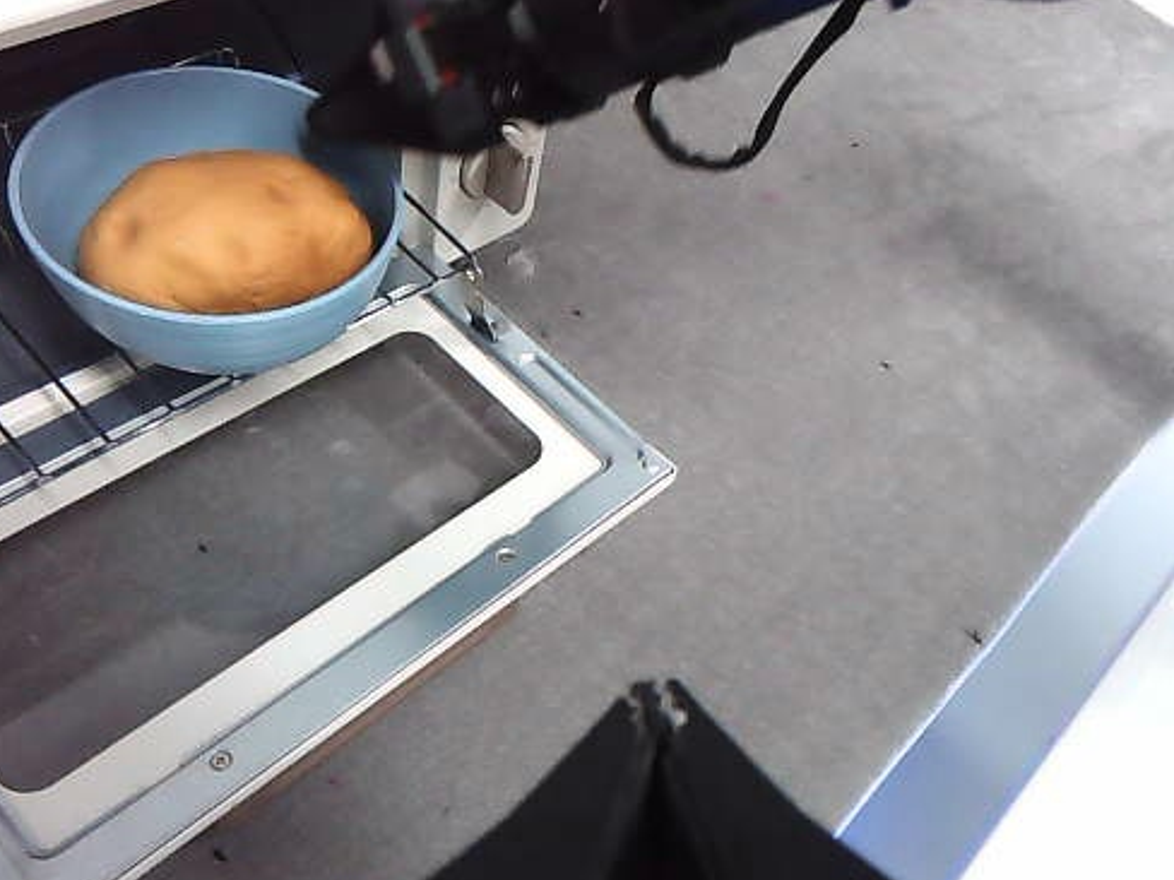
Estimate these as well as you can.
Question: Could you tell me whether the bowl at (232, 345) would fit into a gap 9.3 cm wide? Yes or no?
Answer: No

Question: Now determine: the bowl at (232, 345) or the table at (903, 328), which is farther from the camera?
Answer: The table

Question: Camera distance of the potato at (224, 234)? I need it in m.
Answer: 0.372 m

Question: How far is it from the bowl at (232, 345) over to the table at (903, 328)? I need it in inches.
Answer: 14.6 in

